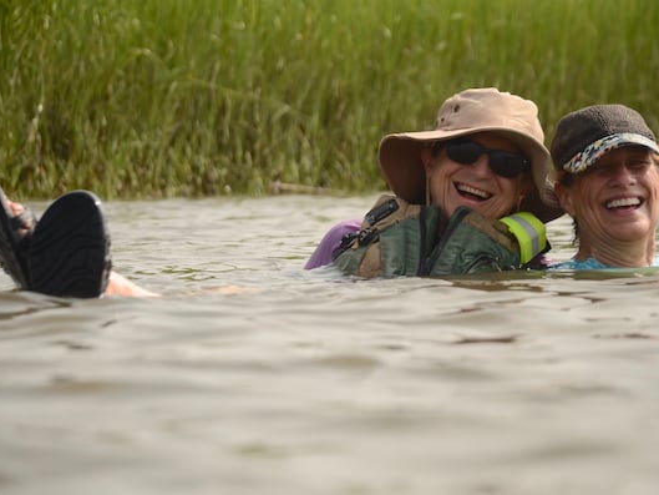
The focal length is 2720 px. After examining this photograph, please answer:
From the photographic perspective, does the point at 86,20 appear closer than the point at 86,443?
No

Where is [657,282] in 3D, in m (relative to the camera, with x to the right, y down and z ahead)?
(1.10, 0.12, 9.16)

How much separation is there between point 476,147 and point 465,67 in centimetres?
1067

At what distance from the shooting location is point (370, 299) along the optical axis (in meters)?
8.35

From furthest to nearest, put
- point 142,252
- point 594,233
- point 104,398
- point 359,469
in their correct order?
point 142,252 > point 594,233 > point 104,398 > point 359,469

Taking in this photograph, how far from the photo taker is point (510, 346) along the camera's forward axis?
21.7ft

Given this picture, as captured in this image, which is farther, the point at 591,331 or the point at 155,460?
the point at 591,331

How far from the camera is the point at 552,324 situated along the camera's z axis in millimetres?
7282

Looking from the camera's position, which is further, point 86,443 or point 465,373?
point 465,373

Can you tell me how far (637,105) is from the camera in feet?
70.0

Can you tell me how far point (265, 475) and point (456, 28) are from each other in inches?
639

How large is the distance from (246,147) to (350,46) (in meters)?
1.08

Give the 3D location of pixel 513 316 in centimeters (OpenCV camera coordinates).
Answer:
(51, 19, 757)

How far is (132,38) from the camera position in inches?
704

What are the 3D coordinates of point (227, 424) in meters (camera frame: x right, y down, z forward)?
(-0.18, 0.32, 4.92)

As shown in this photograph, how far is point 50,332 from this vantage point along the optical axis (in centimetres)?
685

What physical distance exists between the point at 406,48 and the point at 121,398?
14.9 meters

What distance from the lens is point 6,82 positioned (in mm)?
16794

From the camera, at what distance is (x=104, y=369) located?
19.2 ft

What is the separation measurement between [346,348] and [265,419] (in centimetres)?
151

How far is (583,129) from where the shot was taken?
32.1 feet

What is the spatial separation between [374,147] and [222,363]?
1358 centimetres

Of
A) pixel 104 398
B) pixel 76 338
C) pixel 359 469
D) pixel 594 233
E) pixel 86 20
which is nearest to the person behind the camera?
pixel 359 469
